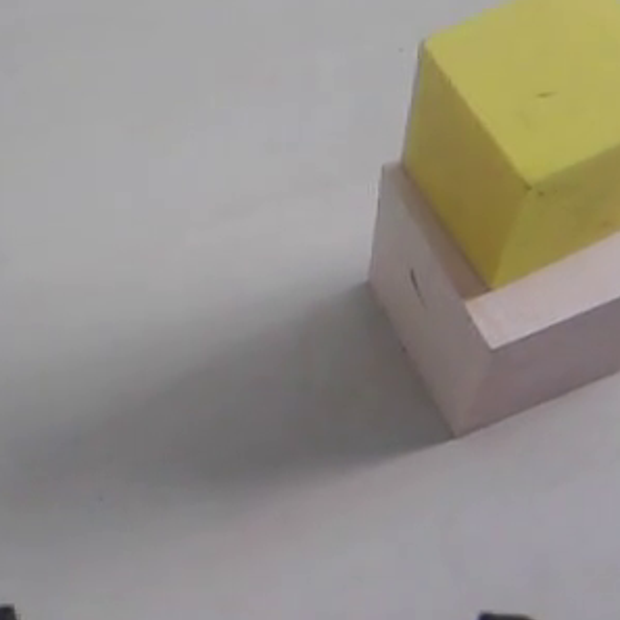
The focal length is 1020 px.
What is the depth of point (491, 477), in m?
0.395
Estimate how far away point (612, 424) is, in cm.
40.2
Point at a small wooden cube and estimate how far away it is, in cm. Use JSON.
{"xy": [495, 353], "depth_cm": 33.6}
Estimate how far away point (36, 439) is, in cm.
40.9
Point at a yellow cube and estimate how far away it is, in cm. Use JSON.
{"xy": [552, 124], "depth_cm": 29.2}
